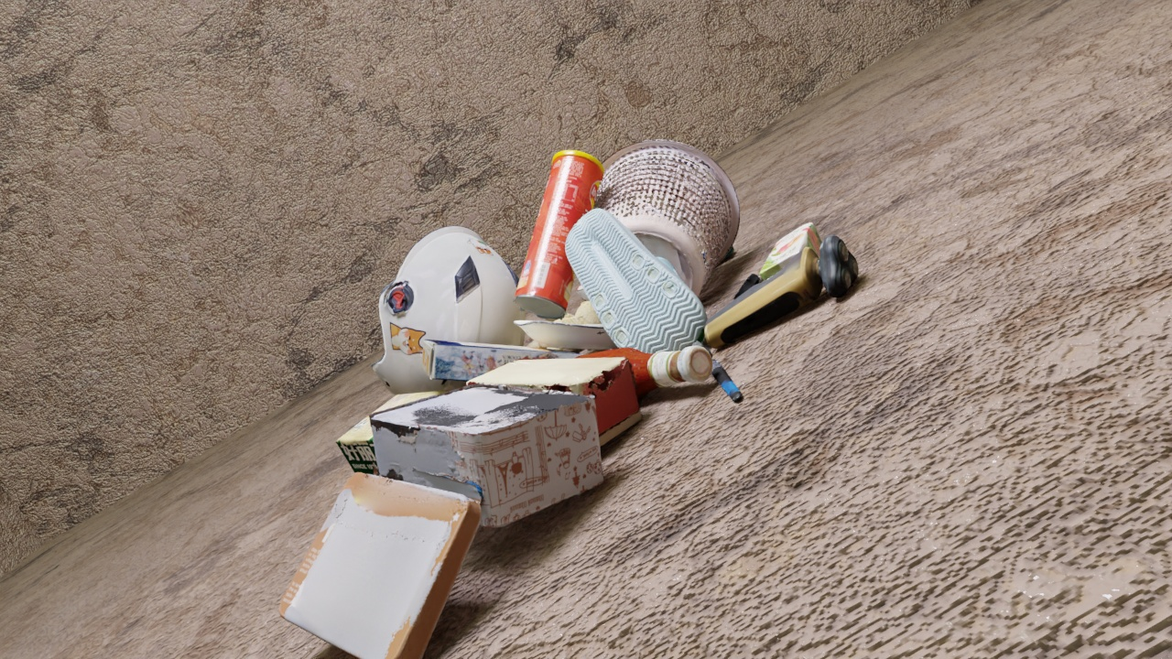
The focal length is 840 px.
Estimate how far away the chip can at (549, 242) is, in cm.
108.5
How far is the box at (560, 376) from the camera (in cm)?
82.5
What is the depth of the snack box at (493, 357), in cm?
105.5
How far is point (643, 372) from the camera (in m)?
0.82
